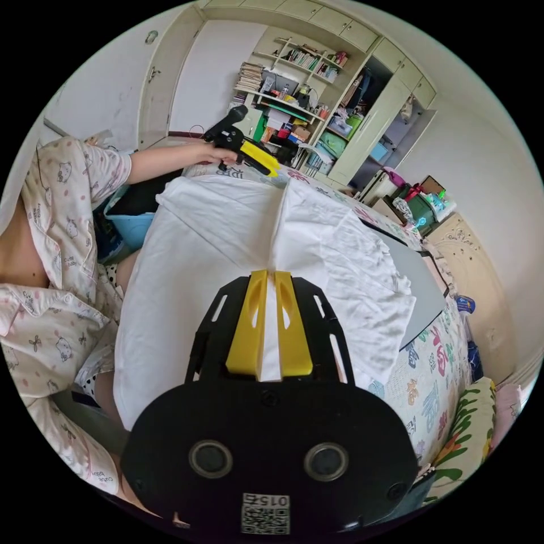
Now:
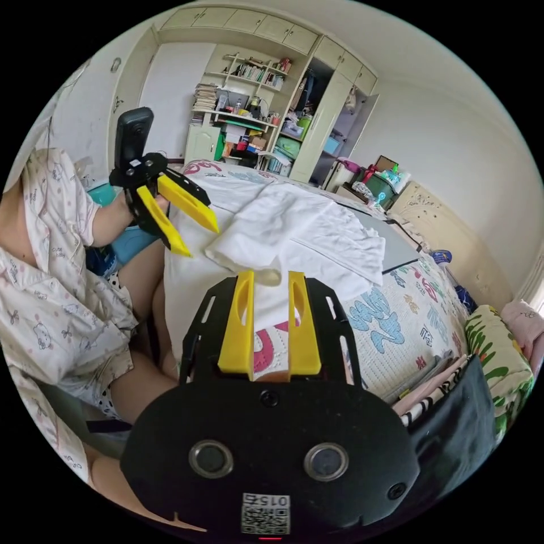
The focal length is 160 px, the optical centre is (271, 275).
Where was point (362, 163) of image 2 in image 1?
[408, 179]
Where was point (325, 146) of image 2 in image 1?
[372, 151]
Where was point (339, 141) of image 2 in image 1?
[388, 149]
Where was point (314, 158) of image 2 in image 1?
[358, 161]
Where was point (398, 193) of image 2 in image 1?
[439, 221]
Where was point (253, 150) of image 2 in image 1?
[294, 140]
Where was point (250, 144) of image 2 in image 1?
[292, 133]
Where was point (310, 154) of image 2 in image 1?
[355, 156]
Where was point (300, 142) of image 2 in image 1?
[346, 141]
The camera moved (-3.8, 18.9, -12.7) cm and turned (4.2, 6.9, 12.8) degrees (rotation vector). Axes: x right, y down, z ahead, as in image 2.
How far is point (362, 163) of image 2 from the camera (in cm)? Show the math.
In image 1: (408, 179)
Lens distortion: too large to triangulate
Depth by eye ≈ 263.5 cm
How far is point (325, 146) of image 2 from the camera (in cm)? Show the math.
In image 1: (372, 151)
Lens distortion: too large to triangulate
Depth by eye ≈ 292.1 cm
